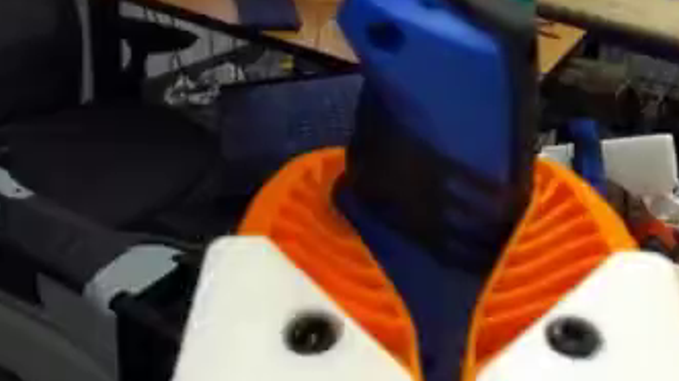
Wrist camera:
(1) How far are pixel (x=19, y=320) and pixel (x=222, y=74) from each other in metres?
Solution: 2.90 m
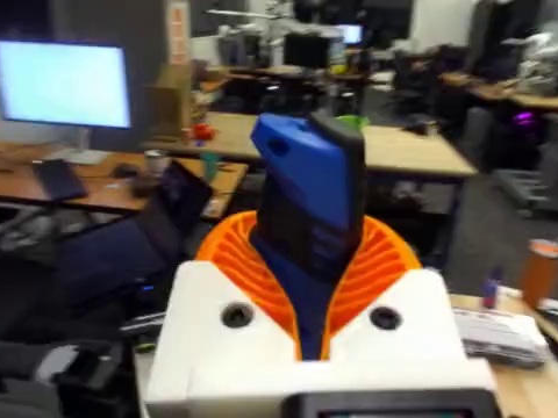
(2) How far are pixel (x=405, y=65) and pixel (x=86, y=250) from each other in metres?
Solution: 6.59 m
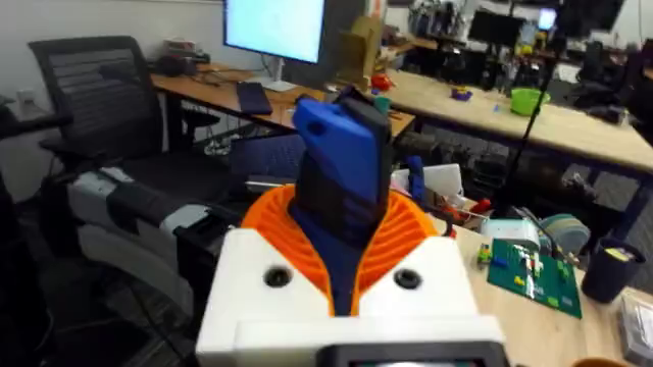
(3) How far are pixel (x=468, y=149) and pixel (x=548, y=178) from each other in metres?
Solution: 0.81 m
